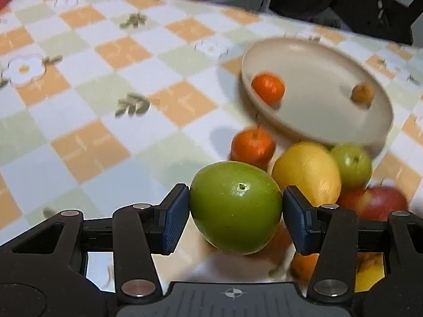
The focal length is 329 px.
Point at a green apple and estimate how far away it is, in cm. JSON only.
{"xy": [235, 206], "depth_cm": 13.5}
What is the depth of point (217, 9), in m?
0.520
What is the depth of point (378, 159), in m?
0.344
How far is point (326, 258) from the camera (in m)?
0.073
